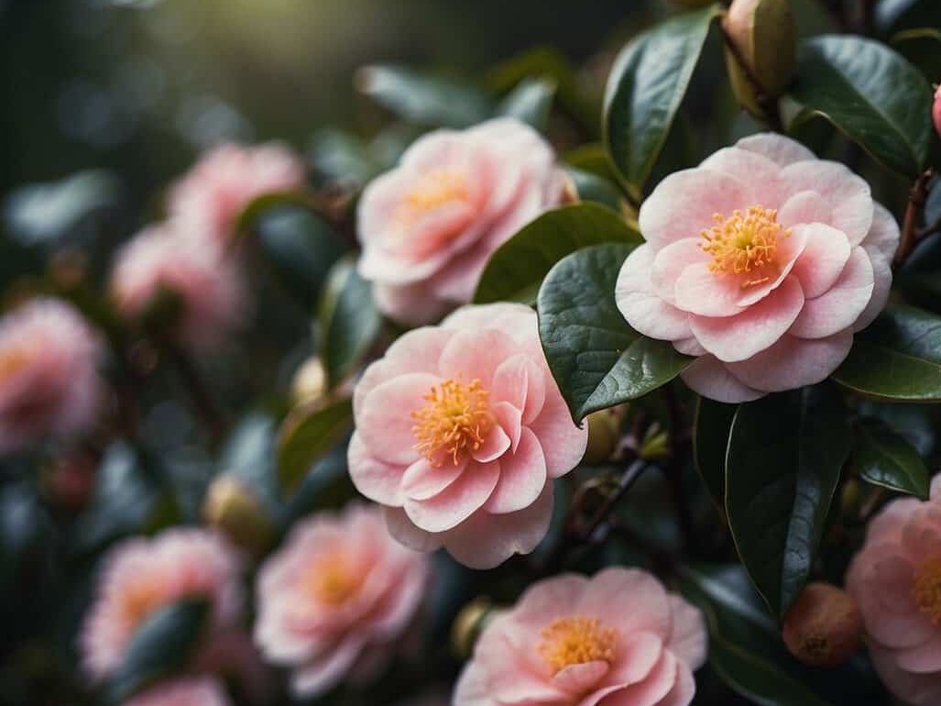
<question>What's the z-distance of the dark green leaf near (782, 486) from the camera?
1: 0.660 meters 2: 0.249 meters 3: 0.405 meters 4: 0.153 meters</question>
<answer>3</answer>
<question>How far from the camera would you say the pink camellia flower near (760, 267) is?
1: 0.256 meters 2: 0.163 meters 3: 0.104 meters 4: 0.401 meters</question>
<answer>4</answer>
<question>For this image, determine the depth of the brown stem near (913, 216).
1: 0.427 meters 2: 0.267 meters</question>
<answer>1</answer>
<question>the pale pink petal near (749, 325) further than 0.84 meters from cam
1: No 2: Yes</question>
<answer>1</answer>
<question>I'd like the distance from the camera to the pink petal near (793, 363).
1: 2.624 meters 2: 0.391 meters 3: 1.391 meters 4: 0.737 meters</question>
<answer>2</answer>
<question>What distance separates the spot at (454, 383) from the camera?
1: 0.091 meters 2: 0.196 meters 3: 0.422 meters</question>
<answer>3</answer>
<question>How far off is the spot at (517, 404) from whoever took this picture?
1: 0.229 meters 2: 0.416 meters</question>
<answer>2</answer>
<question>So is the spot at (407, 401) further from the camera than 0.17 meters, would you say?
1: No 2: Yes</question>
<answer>2</answer>
